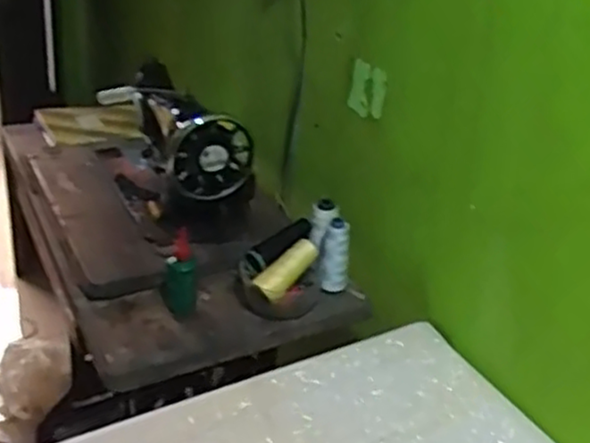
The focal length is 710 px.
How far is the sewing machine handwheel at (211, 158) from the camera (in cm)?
110.5
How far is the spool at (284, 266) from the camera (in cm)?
103.7
